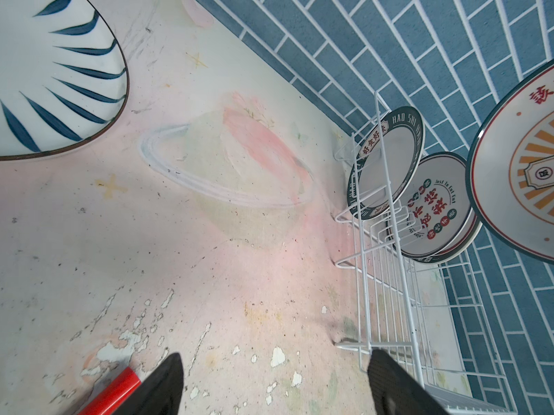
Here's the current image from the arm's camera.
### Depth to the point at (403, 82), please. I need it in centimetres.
51.4 centimetres

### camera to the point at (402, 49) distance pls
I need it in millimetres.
463 millimetres

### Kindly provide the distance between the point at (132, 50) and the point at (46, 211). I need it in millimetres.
200 millimetres

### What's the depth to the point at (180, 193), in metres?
0.250 metres

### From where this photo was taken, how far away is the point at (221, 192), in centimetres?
28.5 centimetres

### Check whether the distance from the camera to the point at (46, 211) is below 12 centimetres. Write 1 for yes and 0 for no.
0

